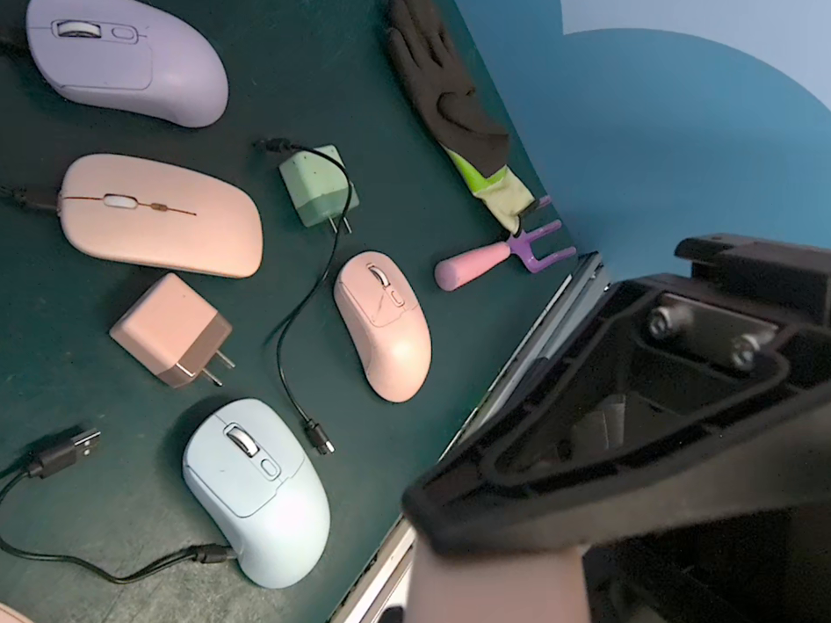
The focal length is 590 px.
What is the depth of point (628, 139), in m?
0.698
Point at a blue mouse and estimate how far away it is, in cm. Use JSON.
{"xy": [249, 475], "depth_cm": 32.3}
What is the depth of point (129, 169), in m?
0.322
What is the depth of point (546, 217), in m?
0.679
